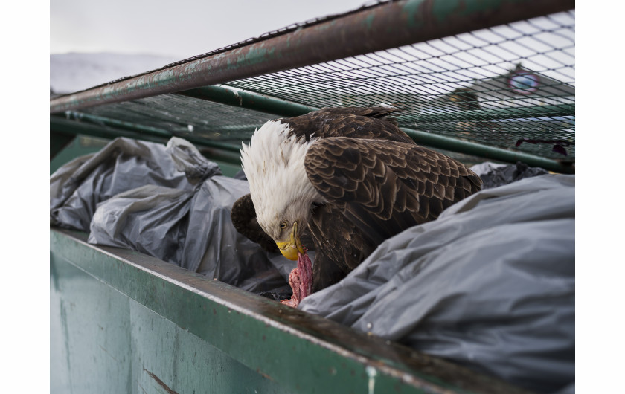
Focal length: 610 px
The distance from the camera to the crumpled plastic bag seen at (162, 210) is 1.66 m.
